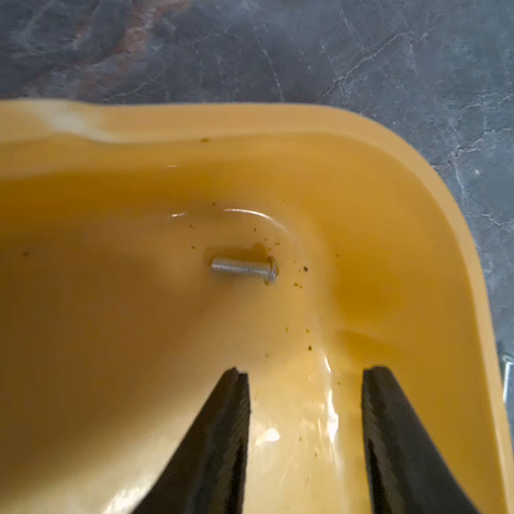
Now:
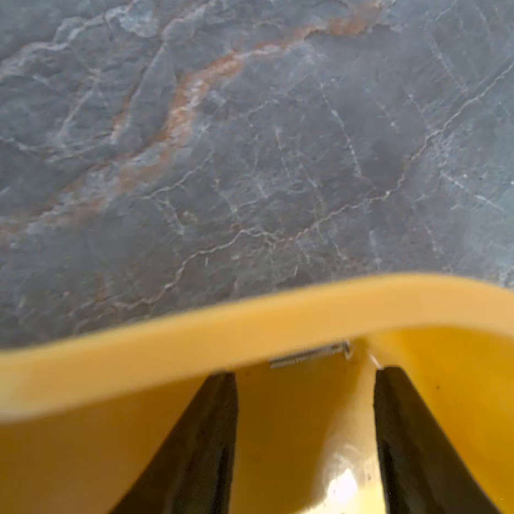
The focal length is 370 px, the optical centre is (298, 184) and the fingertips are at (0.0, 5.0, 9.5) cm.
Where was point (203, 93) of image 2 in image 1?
[156, 19]
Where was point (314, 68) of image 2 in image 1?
[249, 13]
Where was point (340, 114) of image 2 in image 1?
[269, 53]
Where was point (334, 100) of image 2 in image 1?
[264, 41]
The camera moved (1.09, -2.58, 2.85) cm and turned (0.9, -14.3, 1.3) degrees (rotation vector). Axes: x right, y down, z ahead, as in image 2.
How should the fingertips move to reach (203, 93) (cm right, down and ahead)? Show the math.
Same point in image 1: (156, 19)
Lens distortion: small, but non-square pixels can throw off triangulation
Depth by eye ≈ 10.9 cm
Right of the camera ≈ -2.8 cm
Down from the camera ≈ -2.5 cm
From the fingertips = (right, down, depth) − fingertips = (-2.8, -2.5, 10.9) − (0.0, 5.0, 9.5) = (-2.8, -7.5, 1.4) cm
Between the fingers? no
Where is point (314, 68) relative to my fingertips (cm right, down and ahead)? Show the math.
Same point in image 1: (249, 13)
Lens distortion: small, but non-square pixels can throw off triangulation
Depth by eye ≈ 11.8 cm
Right of the camera ≈ 0.5 cm
Down from the camera ≈ -3.5 cm
From the fingertips = (right, down, depth) − fingertips = (0.5, -3.5, 11.8) − (0.0, 5.0, 9.5) = (0.5, -8.5, 2.3) cm
Between the fingers? no
